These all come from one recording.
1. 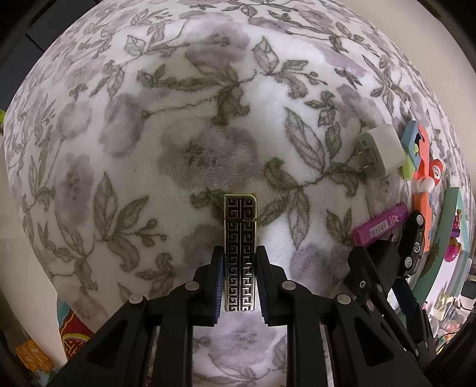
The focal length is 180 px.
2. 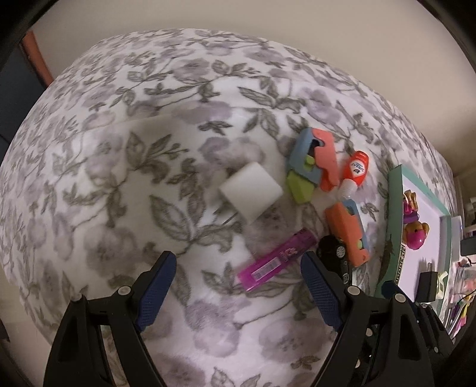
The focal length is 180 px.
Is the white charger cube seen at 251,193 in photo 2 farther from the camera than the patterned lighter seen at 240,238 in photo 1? yes
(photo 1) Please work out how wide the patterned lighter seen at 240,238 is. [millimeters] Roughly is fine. 19 mm
